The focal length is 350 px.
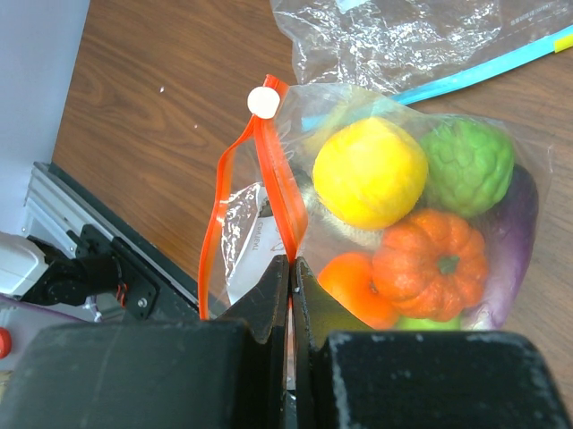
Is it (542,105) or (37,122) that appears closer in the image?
(542,105)

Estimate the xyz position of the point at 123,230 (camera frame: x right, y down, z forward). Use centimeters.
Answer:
(-27.6, 1.6, 56.8)

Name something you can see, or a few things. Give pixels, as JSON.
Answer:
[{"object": "zipper", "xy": [279, 188]}]

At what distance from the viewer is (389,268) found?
9.58 inches

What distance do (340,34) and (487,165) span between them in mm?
199

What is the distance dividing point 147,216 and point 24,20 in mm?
360

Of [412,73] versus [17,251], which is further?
[17,251]

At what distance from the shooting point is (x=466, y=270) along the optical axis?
0.780 feet

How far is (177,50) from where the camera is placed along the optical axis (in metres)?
0.49

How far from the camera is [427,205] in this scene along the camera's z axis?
24.5 cm

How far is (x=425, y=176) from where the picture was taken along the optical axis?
0.792 ft

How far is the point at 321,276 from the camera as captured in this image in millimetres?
264

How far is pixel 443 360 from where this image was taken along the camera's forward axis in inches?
1.23

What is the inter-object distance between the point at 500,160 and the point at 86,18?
0.66m

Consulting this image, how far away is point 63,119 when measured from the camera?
2.054 feet

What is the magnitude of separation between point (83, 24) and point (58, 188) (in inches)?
11.30

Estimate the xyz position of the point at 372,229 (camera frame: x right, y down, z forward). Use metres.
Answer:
(0.056, 0.006, 0.248)

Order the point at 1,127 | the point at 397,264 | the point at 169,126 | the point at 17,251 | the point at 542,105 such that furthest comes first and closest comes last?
the point at 1,127
the point at 169,126
the point at 17,251
the point at 542,105
the point at 397,264
